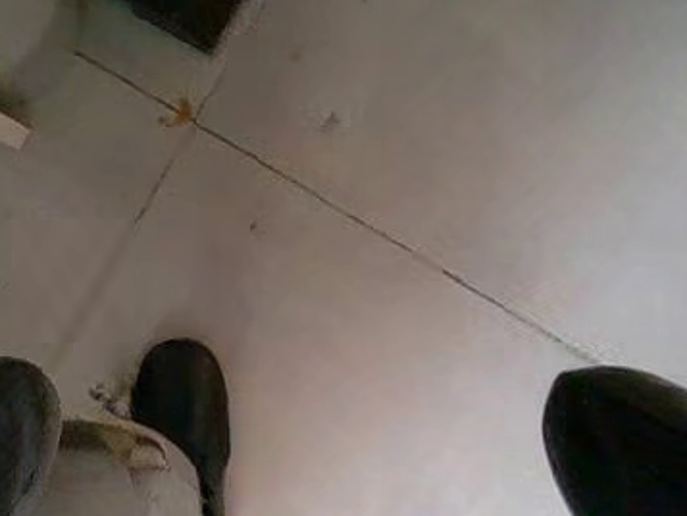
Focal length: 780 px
Give me the depth of the spot at (x=224, y=6). Reply in plain English. Answer: I'd say 60.1 centimetres.
how far between the spot at (x=160, y=58) and the spot at (x=489, y=357)
Reply in plain English. Answer: It comes to 35.0 centimetres.
What margin of depth does the spot at (x=241, y=37) have over the spot at (x=10, y=411)? Reply in plain English. Answer: Estimated 52.6 centimetres.
camera to the spot at (x=516, y=120) distance pls
Reply in plain English. Answer: 62.8 centimetres.
Estimate depth: the spot at (x=160, y=58). Reply in plain English. Answer: Looks like 60.7 centimetres.
Is the spot at (x=489, y=357) nearer than 30 centimetres to the camera or not? Answer: no
how far away is the spot at (x=268, y=166) from the camera in this shot
Reply in plain English. Answer: Looks like 61.7 centimetres.
